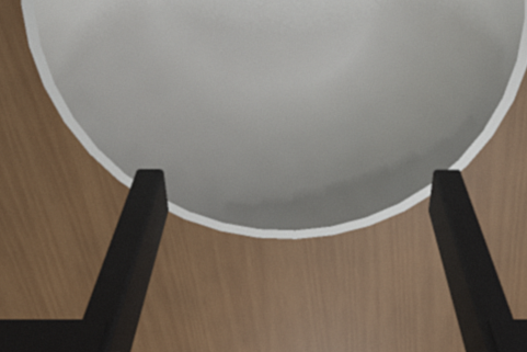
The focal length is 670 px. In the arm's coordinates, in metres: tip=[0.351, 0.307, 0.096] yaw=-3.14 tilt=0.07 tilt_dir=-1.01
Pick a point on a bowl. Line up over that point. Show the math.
Bowl: at (281, 36)
Going straight down, the gripper lands at: (309, 33)
Offset right in the picture ~ -0.008 m
Offset up in the picture ~ -0.001 m
Picture right, in the arm's axes = (cos(yaw), sin(yaw)) = (cos(-3.14), sin(-3.14)) = (-1.000, -0.002)
Picture up, in the arm's axes = (-sin(yaw), cos(yaw)) = (0.002, -1.000)
Move = offset right * picture right + offset up * picture up = -0.008 * (-1.000, -0.002) + (-0.001) * (0.002, -1.000) = (0.008, 0.001) m
Goal = tip + move = (0.351, 0.307) + (0.008, 0.001) = (0.359, 0.308) m
Distance to move = sqrt(0.008**2 + 0.001**2) = 0.008 m
Lined up already (within 0.02 m)? 0.008 < 0.02, so yes
